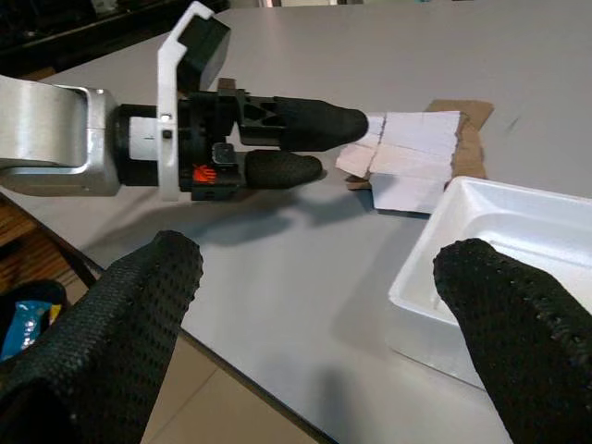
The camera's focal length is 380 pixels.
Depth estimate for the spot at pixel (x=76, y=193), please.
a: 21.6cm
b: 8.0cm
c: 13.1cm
a
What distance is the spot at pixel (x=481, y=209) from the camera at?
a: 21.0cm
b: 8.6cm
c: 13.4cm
a
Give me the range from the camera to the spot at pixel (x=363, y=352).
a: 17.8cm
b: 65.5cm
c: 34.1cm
a
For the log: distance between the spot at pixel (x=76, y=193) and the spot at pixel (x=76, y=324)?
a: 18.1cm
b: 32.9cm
a
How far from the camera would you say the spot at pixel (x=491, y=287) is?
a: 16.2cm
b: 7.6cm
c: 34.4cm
b
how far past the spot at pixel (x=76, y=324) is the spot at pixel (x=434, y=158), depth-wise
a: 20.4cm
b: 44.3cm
a
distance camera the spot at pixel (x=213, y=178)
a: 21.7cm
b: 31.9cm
a
